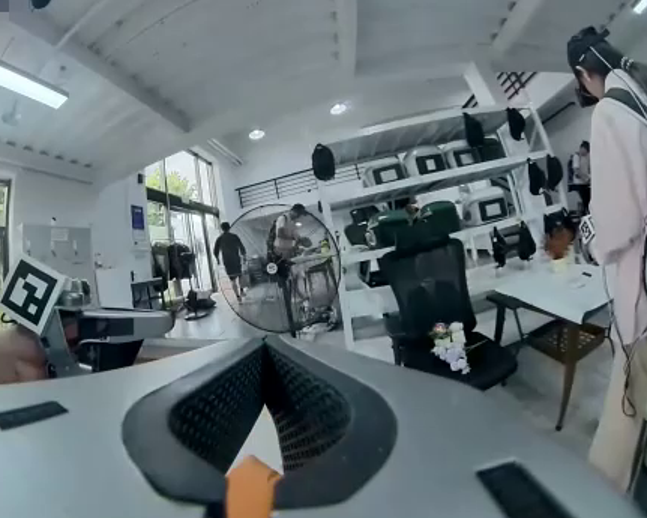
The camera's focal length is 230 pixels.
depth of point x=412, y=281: 1419 mm.
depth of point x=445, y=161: 1593 mm.
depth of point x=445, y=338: 1222 mm.
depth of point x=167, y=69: 1229 mm.
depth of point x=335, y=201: 1543 mm.
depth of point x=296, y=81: 1969 mm.
